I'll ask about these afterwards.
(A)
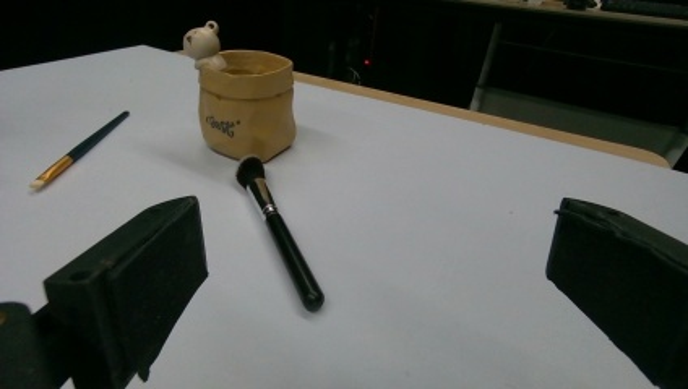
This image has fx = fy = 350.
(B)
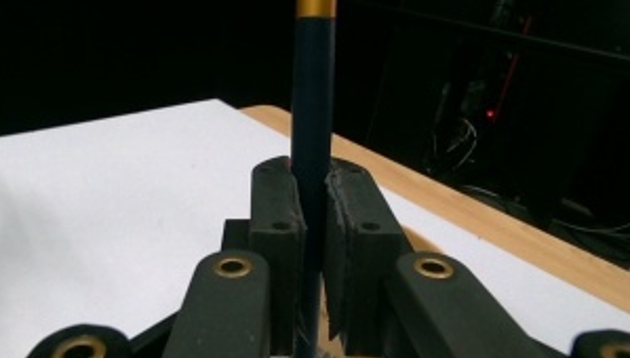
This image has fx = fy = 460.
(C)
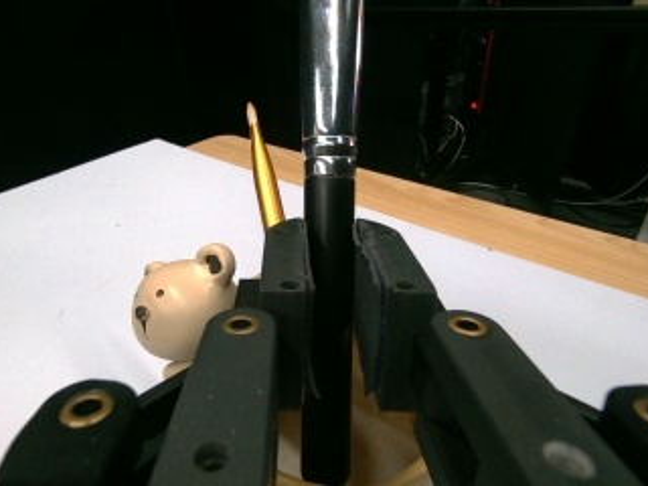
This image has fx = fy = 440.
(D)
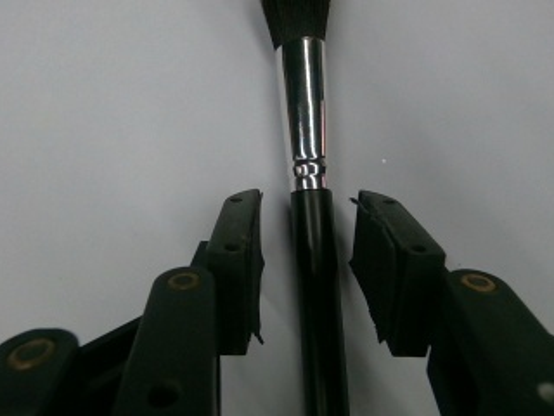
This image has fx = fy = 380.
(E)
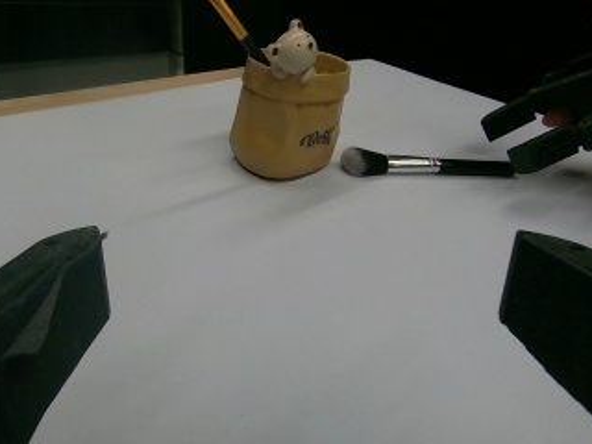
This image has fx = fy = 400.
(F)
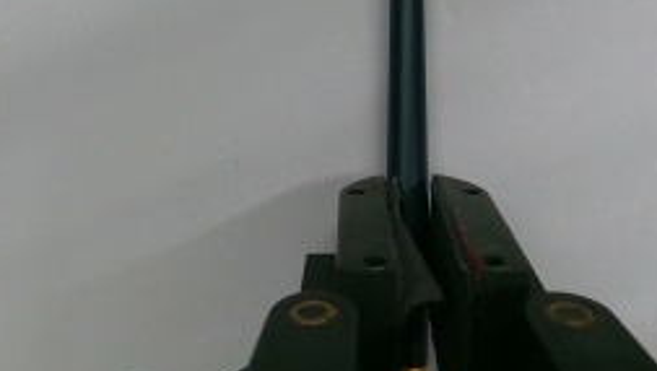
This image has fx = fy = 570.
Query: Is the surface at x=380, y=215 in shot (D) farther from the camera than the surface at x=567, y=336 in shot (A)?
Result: no
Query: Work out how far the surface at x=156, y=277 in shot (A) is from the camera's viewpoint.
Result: about 6.6 cm
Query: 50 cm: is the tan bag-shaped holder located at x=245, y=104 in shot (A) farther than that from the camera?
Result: no
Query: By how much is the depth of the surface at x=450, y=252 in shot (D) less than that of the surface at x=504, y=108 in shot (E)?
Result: 24.4 cm
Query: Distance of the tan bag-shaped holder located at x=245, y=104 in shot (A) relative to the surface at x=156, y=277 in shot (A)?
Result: about 22.7 cm
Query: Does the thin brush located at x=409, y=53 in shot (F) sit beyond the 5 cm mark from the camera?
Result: yes
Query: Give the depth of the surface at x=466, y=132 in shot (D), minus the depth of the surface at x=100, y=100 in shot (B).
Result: -98.5 cm
